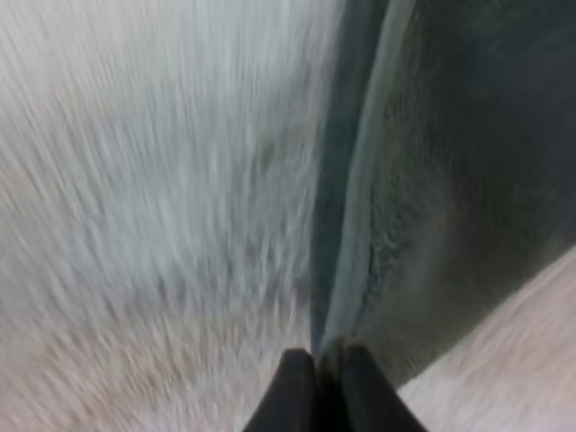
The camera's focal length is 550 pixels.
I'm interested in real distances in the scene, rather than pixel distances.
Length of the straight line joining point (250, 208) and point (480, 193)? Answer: 2.8 inches
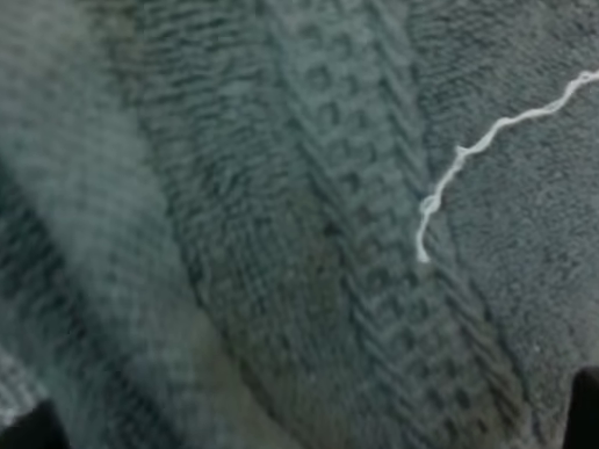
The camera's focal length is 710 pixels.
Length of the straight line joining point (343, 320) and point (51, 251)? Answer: 1.7 inches
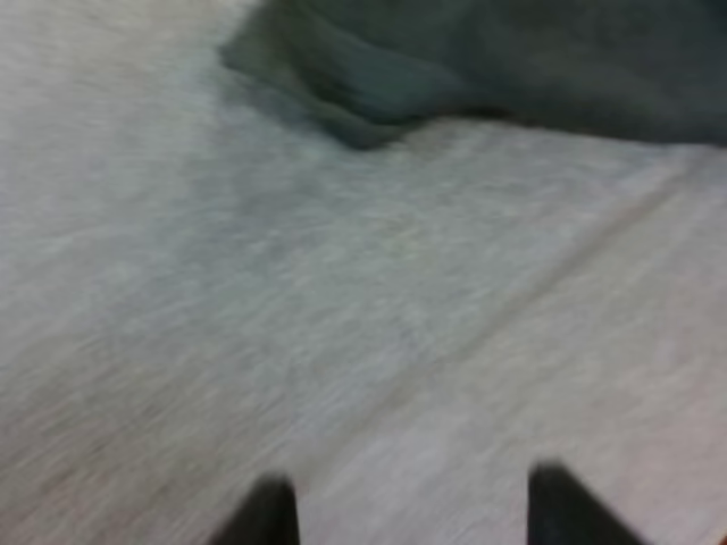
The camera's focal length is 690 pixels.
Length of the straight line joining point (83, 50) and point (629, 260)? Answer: 9.6 inches
